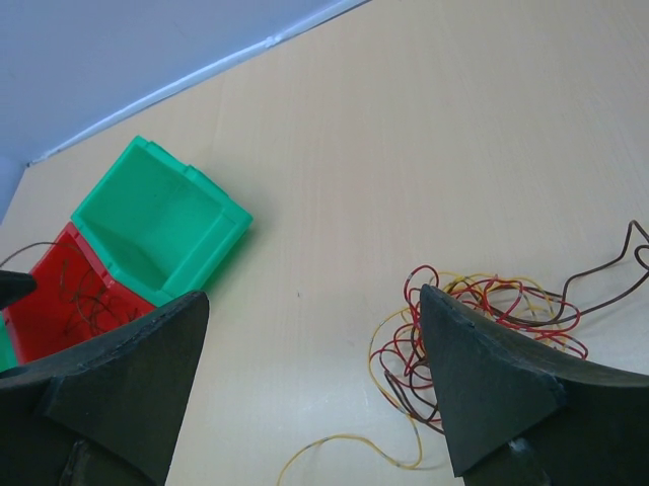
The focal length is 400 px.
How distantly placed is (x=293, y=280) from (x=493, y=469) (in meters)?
0.287

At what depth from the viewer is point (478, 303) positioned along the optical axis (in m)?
0.278

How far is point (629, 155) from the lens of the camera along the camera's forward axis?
27.6 centimetres

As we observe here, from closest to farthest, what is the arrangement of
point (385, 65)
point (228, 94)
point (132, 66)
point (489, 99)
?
point (489, 99) < point (385, 65) < point (228, 94) < point (132, 66)

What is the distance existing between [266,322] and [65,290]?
0.876ft

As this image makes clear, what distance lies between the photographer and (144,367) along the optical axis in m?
0.097

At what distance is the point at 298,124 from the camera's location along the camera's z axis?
452 millimetres

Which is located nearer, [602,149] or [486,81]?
[602,149]

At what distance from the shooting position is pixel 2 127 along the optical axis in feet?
2.434

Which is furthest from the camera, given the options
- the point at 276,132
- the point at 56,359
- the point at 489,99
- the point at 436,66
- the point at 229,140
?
the point at 229,140

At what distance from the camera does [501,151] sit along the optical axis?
0.322 metres

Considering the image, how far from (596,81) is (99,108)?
73.2cm

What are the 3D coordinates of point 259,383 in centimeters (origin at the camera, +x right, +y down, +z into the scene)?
(-5.6, 11.5, 33.5)

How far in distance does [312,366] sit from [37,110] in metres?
0.719

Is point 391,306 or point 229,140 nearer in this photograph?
point 391,306

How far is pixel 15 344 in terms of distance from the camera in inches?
15.02

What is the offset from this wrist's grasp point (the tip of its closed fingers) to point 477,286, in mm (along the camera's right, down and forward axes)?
(113, 9, 136)

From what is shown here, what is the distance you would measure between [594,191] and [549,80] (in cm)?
11.3

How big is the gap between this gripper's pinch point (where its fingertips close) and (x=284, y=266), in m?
0.228

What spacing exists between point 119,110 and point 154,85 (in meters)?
0.098

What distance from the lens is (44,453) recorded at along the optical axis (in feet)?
0.208

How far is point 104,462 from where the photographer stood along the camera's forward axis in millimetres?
80

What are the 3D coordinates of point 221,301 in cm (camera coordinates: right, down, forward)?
(-10.3, 5.4, 39.3)

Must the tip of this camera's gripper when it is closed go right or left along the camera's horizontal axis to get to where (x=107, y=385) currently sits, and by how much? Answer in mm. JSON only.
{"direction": "left", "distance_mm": 39}

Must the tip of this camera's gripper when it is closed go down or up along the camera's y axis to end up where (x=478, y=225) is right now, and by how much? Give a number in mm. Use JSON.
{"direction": "up", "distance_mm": 35}

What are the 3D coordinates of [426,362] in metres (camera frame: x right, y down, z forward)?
(0.069, 0.081, 0.277)

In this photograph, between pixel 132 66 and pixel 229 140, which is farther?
pixel 132 66
